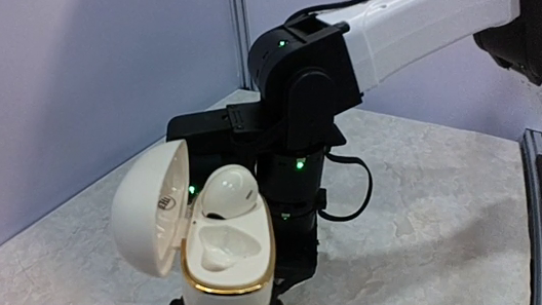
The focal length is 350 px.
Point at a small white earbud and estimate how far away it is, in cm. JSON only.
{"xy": [229, 196], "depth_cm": 9.2}
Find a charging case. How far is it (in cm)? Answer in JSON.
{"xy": [226, 255], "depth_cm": 7.9}
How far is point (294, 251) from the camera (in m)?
0.303
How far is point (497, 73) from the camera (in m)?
0.560
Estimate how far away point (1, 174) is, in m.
0.488
